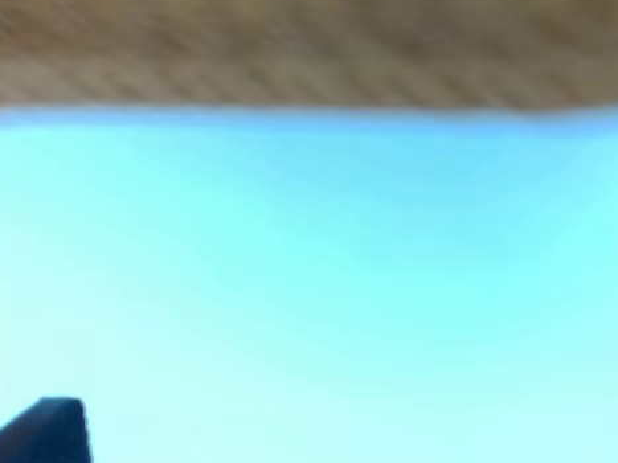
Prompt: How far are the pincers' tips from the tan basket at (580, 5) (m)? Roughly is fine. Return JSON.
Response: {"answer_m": 0.19}

